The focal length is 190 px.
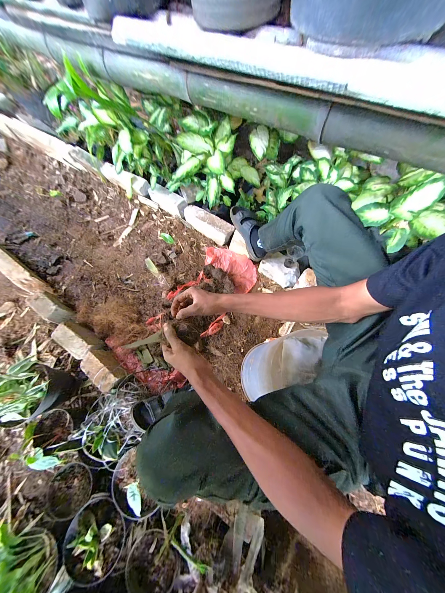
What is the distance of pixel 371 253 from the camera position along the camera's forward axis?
1.196 ft

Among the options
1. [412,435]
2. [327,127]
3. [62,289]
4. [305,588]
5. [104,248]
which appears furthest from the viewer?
[104,248]

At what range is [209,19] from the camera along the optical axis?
32.4 centimetres

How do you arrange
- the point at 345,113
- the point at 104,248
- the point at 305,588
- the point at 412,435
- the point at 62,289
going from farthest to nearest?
the point at 104,248 → the point at 62,289 → the point at 305,588 → the point at 345,113 → the point at 412,435

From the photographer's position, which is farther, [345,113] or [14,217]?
[14,217]

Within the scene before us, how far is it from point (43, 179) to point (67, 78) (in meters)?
1.22

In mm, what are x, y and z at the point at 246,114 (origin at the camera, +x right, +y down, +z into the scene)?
(56, -418, 433)

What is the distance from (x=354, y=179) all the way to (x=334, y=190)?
0.50 meters

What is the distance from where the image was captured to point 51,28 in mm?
561

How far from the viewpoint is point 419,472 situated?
195mm

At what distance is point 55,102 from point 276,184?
2.630 ft

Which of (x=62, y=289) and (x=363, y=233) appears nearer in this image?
(x=363, y=233)

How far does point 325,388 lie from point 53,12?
117.1 centimetres

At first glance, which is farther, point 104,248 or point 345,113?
point 104,248

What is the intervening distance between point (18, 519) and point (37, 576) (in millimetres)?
249

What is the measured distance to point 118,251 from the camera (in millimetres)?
1148

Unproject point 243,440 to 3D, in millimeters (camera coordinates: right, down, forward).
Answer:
(32, 221, 289)

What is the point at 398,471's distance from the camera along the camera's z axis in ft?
0.69

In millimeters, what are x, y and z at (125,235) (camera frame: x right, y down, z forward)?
(-610, -382, 1187)

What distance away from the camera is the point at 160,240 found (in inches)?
45.36

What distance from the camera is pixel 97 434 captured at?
65.7 cm

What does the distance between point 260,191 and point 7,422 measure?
57.45 inches

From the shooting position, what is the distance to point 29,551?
21.96 inches
